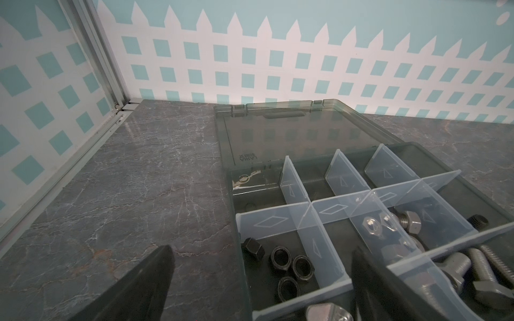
[request] how far ahead of the gripper tips is the smoky-lidded organizer box located at column 322, row 188 along its axis
Tell me briefly.
[reply] 5.8 in in the pointing direction.
[request] Is the smoky-lidded organizer box located at column 322, row 188 on the gripper's line, within 2 in? Return a boolean.
[reply] False
